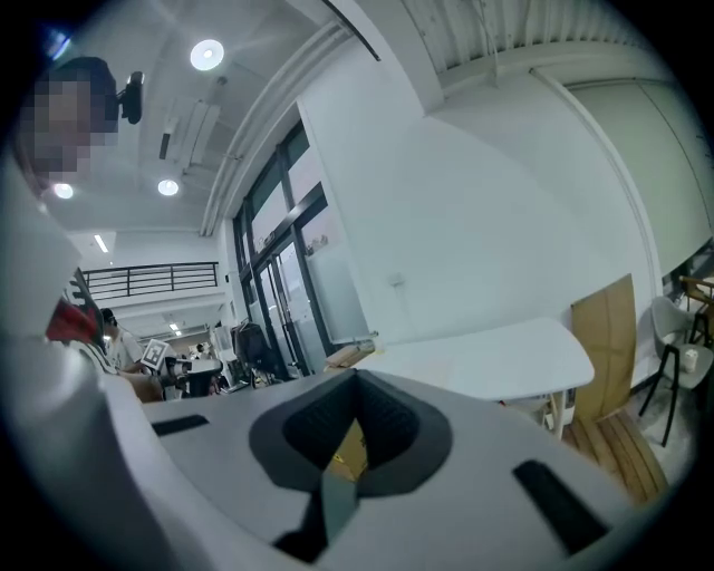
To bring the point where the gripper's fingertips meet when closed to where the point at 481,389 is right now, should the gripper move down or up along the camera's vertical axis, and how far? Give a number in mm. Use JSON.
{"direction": "down", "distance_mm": 300}

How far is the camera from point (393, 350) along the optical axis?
119.7cm

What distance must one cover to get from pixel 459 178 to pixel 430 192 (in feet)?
0.742

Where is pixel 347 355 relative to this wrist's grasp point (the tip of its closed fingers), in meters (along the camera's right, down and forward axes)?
(-0.084, 0.531, 1.264)

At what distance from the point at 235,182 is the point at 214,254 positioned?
2.986 meters

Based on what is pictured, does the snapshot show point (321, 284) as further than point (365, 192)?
Yes

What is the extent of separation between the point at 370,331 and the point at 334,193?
1392 millimetres

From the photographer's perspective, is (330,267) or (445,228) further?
(330,267)

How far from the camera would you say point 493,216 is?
2.851 feet

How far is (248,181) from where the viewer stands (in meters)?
3.384

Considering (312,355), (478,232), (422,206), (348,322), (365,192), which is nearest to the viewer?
(478,232)

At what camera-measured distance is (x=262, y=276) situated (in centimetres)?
337.7

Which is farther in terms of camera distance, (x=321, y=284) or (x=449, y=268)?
(x=321, y=284)

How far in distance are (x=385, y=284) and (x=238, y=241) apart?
4981mm

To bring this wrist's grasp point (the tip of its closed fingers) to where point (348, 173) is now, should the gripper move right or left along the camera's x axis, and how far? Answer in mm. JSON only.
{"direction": "left", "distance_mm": 87}

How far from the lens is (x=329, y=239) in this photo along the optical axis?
2152 mm

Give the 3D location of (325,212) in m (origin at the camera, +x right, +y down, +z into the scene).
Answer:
(-0.450, -1.003, 2.172)

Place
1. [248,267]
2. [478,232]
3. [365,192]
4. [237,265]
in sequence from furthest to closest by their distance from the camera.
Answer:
[237,265] → [248,267] → [365,192] → [478,232]

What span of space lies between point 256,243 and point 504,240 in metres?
4.525

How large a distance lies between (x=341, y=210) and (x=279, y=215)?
207.8 centimetres

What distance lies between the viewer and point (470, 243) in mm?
971

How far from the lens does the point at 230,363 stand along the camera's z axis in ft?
12.186

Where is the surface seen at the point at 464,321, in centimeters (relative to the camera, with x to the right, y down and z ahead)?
(72.0, 24.1, 102.6)

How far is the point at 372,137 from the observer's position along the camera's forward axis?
127.6 centimetres

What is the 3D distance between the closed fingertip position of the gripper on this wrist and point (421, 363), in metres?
0.888

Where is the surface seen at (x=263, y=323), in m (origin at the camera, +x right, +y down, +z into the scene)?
(-2.081, 0.834, 3.406)

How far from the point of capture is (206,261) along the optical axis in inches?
187.05
